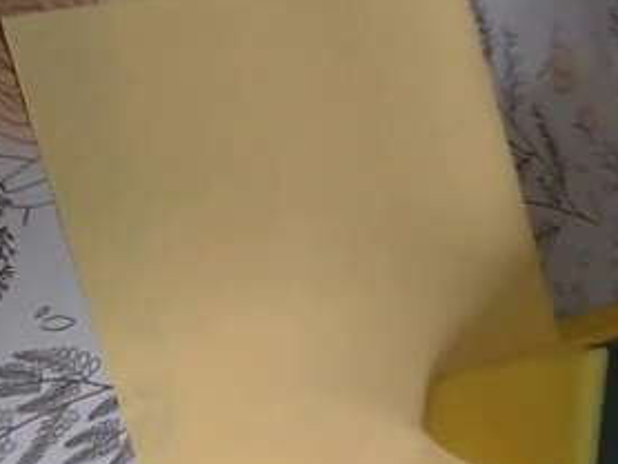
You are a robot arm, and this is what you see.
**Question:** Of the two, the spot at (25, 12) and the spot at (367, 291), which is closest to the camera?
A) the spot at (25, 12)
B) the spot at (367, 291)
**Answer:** A) the spot at (25, 12)

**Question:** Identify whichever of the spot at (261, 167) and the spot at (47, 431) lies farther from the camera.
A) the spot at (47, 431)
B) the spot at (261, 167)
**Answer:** B) the spot at (261, 167)

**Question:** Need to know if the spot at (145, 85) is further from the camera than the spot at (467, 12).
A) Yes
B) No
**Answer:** B) No

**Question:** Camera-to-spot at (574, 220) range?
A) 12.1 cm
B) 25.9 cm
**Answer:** B) 25.9 cm

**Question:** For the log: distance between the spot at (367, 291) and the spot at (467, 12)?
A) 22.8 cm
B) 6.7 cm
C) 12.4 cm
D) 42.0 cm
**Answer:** B) 6.7 cm

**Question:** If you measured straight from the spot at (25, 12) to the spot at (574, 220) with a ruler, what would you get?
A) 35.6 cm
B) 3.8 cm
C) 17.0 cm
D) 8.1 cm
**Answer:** C) 17.0 cm

